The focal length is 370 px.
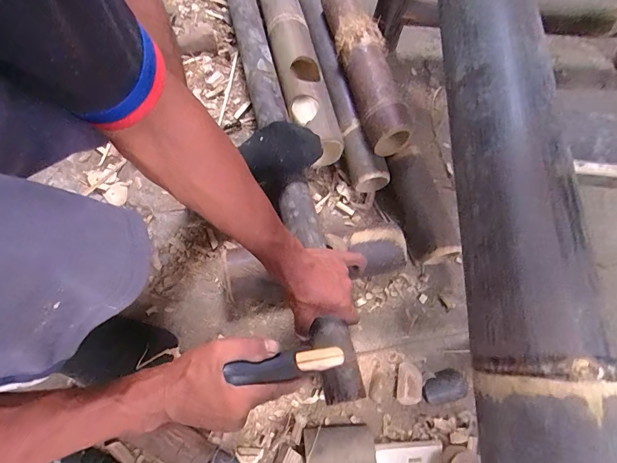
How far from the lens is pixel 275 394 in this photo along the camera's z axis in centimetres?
37.4

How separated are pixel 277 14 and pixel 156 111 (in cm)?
51.9

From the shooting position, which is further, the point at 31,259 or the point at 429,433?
the point at 429,433

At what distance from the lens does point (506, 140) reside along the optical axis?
0.886 feet

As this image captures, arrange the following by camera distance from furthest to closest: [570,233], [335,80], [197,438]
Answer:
[335,80] → [197,438] → [570,233]

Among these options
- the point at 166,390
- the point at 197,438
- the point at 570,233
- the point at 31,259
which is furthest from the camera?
the point at 197,438

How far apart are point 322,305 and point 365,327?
13.4 cm

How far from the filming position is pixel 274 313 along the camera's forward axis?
583mm

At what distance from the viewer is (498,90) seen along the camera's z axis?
27.9 cm

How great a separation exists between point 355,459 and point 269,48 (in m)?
0.710

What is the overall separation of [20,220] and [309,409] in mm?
469

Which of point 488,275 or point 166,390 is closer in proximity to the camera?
point 488,275

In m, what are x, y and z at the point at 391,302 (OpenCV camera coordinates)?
(0.131, 0.114, 0.608)

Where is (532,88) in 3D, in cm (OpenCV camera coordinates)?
(15.0, -9.7, 26.3)

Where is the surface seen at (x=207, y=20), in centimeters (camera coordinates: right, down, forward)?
(-22.2, -45.6, 79.4)

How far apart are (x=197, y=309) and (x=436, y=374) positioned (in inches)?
14.68

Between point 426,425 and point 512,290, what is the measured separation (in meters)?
0.395

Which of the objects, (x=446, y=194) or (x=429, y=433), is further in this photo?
(x=446, y=194)

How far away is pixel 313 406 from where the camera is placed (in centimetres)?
54.0

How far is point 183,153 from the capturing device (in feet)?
1.098

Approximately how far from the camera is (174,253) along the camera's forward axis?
1.993 ft

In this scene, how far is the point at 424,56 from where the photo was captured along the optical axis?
2.743ft

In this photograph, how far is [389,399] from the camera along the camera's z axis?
555 millimetres
